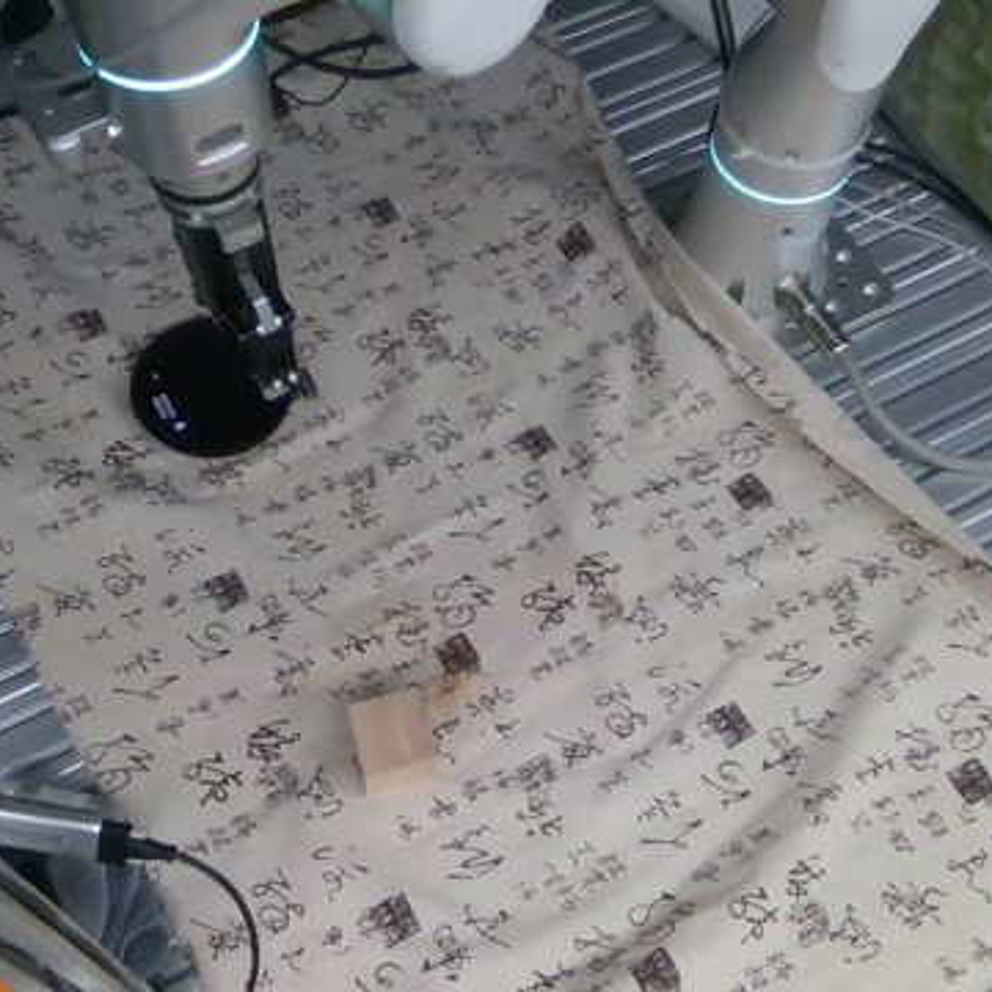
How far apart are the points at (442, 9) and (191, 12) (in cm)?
13.3
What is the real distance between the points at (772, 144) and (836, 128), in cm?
5.1
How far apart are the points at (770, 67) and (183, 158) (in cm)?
49.3
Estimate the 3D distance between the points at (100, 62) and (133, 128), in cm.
4.5
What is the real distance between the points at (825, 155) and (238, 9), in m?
0.551
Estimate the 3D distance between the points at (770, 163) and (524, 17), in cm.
46.0
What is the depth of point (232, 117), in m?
0.716
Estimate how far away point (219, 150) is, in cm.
72.8
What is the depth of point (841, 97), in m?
0.974
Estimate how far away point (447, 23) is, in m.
0.614
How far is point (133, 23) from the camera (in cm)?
64.1
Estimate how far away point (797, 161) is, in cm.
103.6
